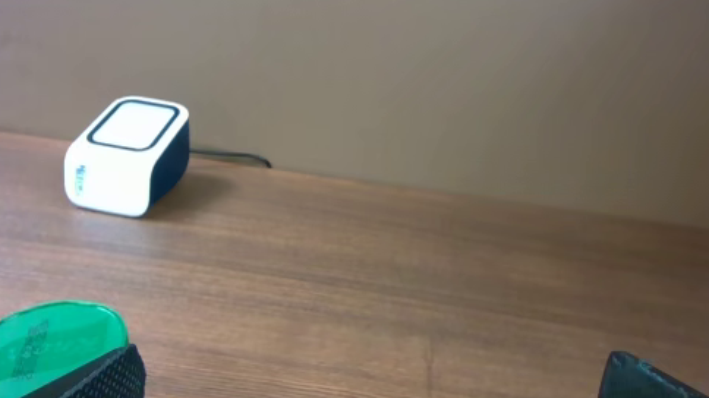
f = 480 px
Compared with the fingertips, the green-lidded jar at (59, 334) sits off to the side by 5.8 inches to the left.
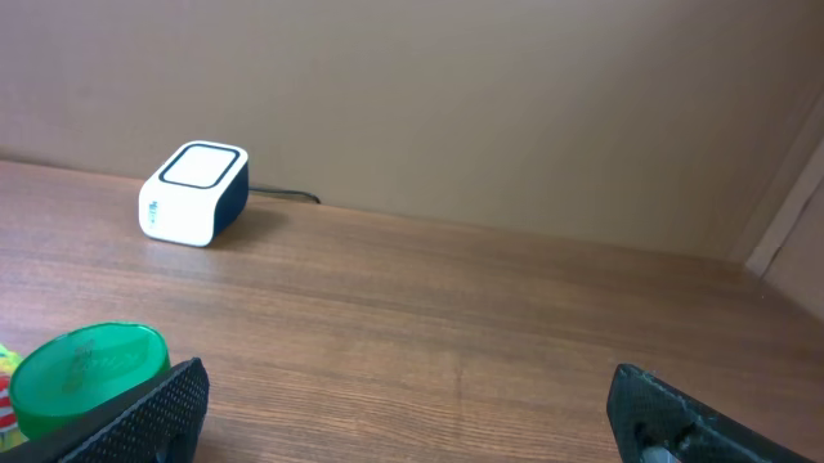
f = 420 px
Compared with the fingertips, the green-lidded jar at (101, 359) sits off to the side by 6.2 inches to the left.
